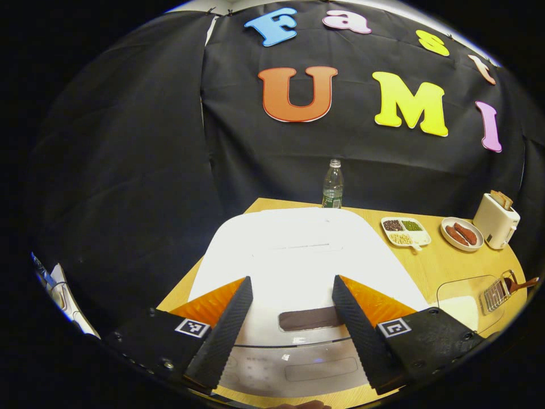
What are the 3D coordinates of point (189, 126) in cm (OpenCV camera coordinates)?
(-34.8, -35.2, 62.1)

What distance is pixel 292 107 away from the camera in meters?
0.586

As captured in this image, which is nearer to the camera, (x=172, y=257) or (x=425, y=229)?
(x=425, y=229)

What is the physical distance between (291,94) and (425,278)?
2.570 feet

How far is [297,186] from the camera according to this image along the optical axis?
723 millimetres

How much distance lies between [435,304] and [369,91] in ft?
2.524

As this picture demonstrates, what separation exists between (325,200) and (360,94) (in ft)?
1.567

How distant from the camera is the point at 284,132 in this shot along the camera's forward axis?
63.9 centimetres

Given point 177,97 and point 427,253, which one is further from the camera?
point 177,97

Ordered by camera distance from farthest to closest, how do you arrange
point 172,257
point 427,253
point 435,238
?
point 172,257 → point 435,238 → point 427,253

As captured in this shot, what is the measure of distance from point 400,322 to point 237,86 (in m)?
0.851

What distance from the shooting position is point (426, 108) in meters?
0.410

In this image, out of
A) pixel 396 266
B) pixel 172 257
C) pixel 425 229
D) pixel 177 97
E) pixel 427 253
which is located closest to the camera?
pixel 396 266

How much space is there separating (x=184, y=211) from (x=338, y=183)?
23.89 inches

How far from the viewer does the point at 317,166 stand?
26.25 inches

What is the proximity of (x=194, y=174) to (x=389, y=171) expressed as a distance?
790mm

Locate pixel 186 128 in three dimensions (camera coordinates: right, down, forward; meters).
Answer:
(-0.359, -0.342, 0.613)

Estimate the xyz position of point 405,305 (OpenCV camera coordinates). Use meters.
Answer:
(0.083, 0.077, 0.076)

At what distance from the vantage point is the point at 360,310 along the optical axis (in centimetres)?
8.5

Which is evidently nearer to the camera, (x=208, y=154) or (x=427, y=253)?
(x=427, y=253)

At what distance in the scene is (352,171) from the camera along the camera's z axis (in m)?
0.639

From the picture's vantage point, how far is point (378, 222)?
1.652ft

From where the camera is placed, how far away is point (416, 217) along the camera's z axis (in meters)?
0.510
